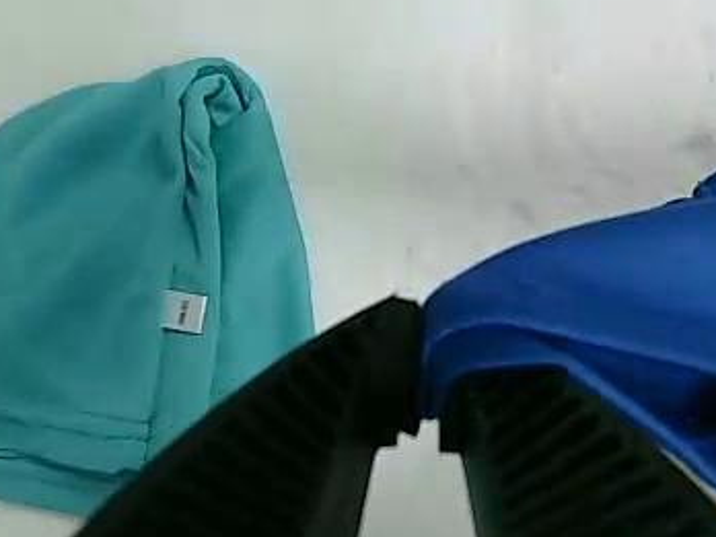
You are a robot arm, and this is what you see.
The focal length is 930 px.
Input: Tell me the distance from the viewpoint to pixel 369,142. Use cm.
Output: 34.9 cm
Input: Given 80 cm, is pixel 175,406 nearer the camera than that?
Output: yes
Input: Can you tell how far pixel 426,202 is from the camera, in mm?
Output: 339 mm
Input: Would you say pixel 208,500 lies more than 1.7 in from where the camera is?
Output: yes
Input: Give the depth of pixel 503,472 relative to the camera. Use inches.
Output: 4.0 in
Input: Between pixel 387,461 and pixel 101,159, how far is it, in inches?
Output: 6.0 in
